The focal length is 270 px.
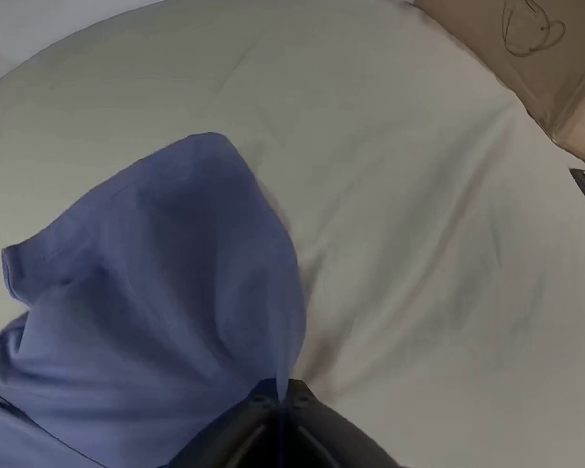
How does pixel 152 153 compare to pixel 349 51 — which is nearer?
pixel 152 153

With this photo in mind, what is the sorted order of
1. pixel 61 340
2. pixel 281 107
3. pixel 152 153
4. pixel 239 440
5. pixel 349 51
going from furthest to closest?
pixel 349 51 > pixel 281 107 > pixel 152 153 > pixel 61 340 > pixel 239 440

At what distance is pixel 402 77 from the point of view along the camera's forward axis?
0.23m

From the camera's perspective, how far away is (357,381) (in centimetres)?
10.1

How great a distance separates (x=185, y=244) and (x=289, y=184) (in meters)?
0.07

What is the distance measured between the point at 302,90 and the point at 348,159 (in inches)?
3.35

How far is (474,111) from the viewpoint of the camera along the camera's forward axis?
0.711 ft

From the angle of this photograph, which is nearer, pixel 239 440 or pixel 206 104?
pixel 239 440

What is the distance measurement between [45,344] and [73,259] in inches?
2.05

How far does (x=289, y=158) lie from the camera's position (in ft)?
0.53

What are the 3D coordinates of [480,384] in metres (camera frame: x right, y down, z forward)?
(0.096, 0.071, 0.100)

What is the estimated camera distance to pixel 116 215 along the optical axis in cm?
13.0

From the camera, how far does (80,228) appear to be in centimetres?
12.8

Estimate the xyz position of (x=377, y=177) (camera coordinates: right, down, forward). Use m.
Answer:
(0.051, -0.035, 0.157)

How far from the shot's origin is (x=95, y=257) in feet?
0.40

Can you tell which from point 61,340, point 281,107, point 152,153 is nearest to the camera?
point 61,340

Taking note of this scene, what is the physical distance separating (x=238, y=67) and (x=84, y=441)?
300 millimetres

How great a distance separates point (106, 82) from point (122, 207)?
219 millimetres

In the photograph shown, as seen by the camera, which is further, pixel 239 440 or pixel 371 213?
pixel 371 213

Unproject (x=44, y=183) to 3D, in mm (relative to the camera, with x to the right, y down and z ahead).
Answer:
(-195, -49, 155)

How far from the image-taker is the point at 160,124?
18.1 centimetres

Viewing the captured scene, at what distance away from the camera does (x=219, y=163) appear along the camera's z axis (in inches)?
5.85

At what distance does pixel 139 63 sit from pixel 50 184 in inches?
7.39
